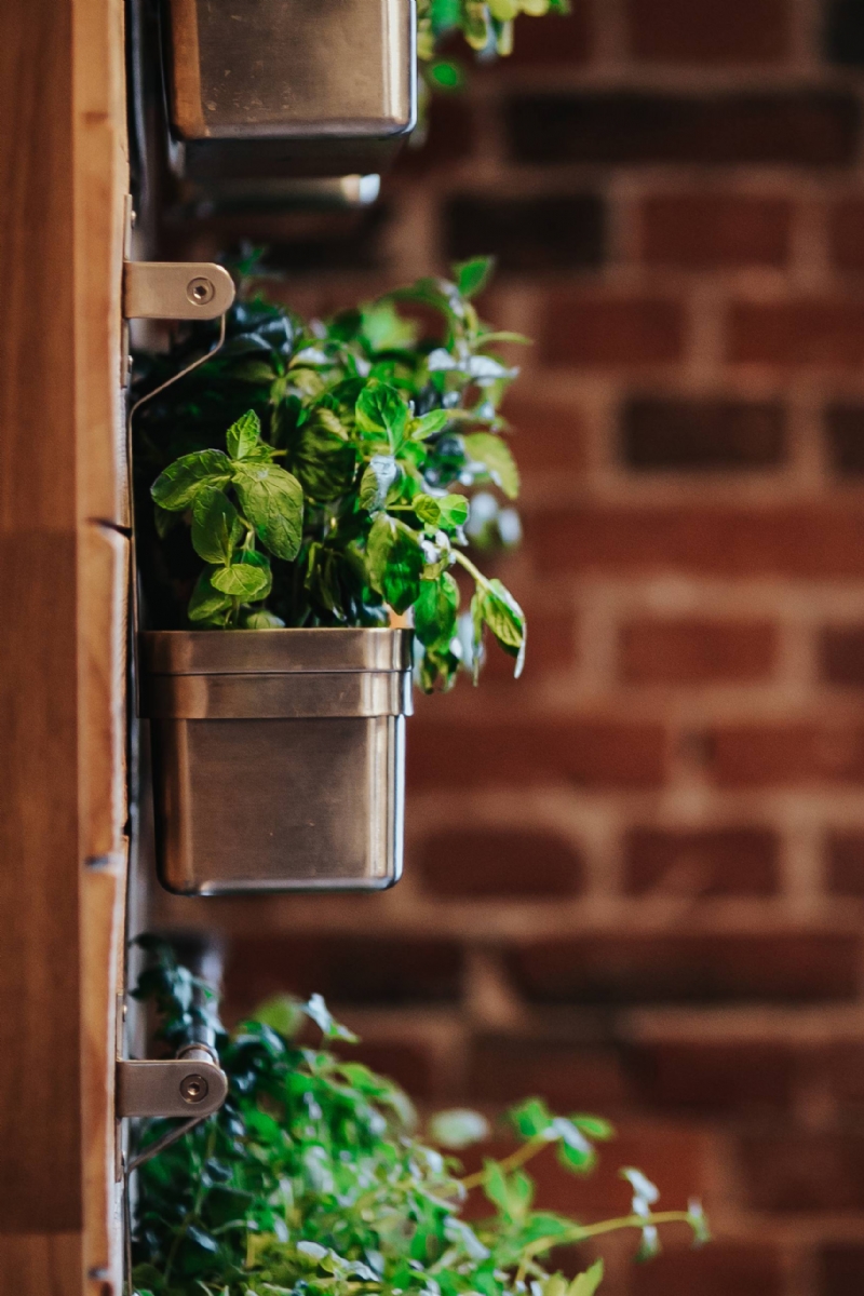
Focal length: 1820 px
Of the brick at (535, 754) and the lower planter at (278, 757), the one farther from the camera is the brick.
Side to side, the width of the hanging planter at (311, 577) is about 7.1 inches.
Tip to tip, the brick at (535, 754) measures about 7.5 inches.
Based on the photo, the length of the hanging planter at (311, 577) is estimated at 10.8 inches.
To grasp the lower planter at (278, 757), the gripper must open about 4.7 inches.
